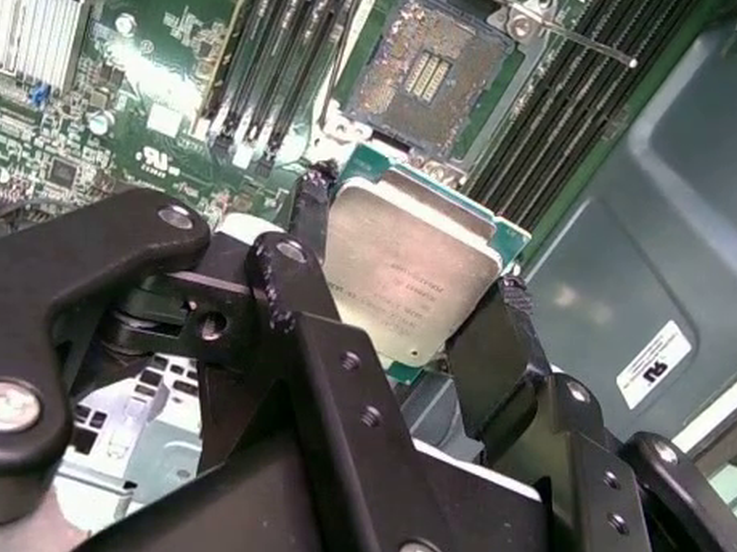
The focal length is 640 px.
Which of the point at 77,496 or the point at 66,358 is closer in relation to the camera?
the point at 66,358

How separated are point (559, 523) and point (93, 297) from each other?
0.07 metres

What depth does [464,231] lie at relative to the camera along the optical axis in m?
0.15

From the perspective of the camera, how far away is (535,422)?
0.384 feet

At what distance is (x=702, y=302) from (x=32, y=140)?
28.1 cm

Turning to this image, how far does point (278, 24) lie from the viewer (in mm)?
258

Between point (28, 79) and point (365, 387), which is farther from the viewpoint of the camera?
point (28, 79)

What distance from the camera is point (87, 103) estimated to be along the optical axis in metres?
0.28

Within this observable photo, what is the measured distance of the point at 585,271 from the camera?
275mm

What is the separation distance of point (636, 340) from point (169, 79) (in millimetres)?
215

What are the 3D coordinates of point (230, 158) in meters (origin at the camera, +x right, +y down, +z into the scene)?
(-0.063, -0.054, 0.291)

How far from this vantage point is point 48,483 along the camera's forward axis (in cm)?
6.2

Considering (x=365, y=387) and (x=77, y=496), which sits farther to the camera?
(x=77, y=496)

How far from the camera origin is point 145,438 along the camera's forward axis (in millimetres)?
274

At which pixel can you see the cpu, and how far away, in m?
(408, 265), 0.147 m

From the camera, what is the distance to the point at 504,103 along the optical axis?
27.7 centimetres

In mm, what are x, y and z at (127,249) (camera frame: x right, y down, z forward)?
(-35, -4, 91)

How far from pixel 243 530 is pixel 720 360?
0.561 feet

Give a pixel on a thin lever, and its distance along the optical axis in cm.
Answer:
(590, 45), 26.0 cm
